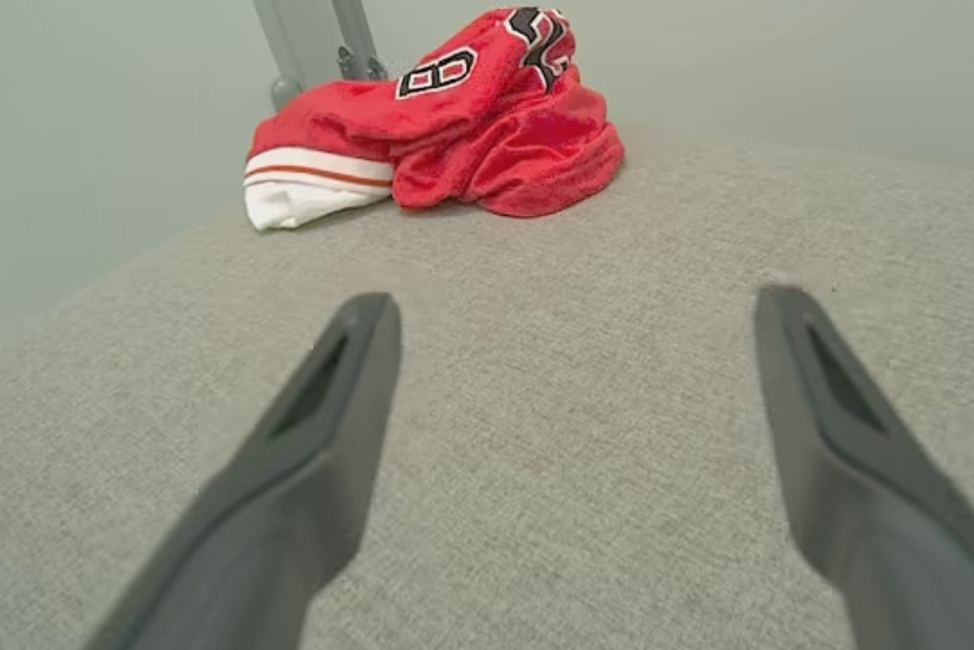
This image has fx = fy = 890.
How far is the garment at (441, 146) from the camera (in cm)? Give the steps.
Physical size ~ 18.7 cm
Edge pixels: (258, 227), (583, 85)
Size in the image = sqrt((583 - 258)**2 + (227 - 85)**2) = 355 px
Distance from the camera = focal length * physical size / size in the image = 890 * 18.7 / 355 = 46.9 cm
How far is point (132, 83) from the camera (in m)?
0.979
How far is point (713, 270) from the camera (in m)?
0.352
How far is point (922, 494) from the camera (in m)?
0.077
